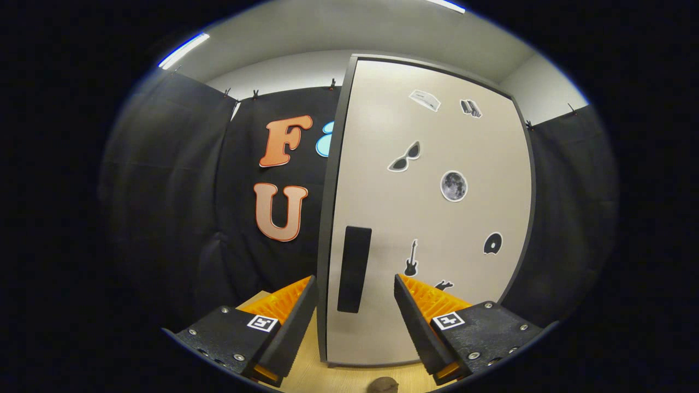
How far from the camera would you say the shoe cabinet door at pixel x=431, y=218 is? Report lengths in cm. 23.0cm
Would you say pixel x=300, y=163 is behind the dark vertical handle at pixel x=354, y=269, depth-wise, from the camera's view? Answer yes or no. yes
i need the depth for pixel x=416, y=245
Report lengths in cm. 23.1cm
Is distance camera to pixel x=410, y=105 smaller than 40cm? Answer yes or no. yes
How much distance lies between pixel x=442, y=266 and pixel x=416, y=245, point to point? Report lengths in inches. 2.4in
